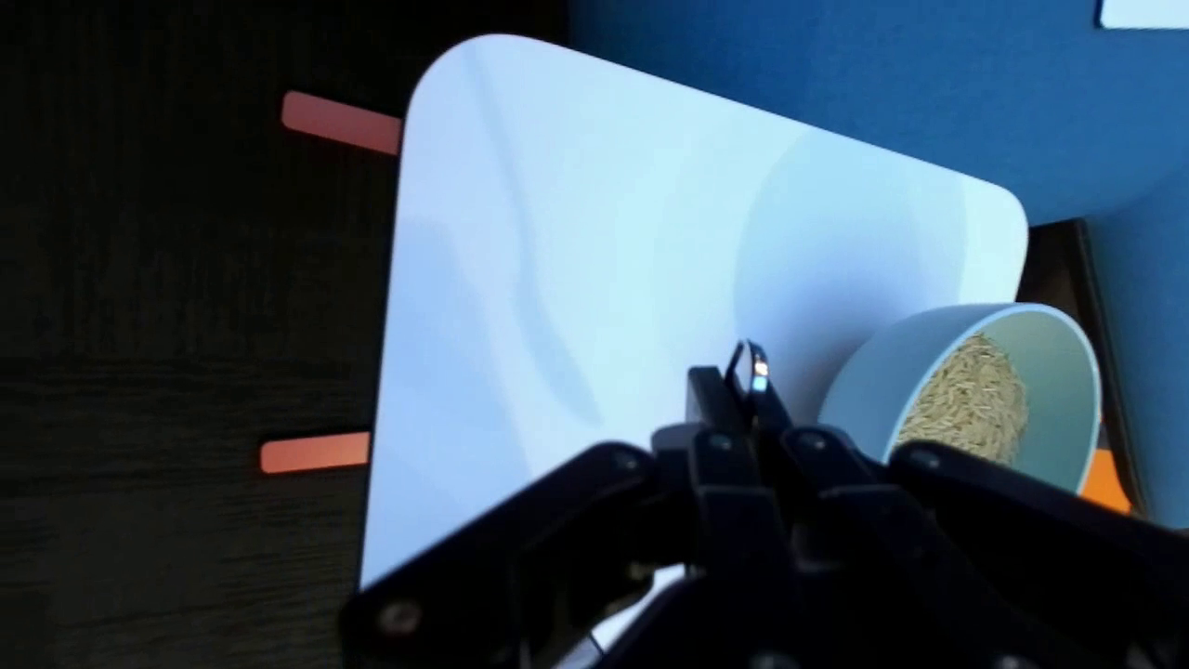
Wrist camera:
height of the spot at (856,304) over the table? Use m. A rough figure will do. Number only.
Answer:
0.00
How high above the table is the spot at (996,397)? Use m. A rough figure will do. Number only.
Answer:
0.05
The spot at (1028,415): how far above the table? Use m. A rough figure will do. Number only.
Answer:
0.05
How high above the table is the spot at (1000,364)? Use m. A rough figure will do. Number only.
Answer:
0.05
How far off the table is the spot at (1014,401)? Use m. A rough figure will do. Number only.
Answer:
0.05
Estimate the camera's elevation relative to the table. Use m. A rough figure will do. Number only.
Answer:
0.25
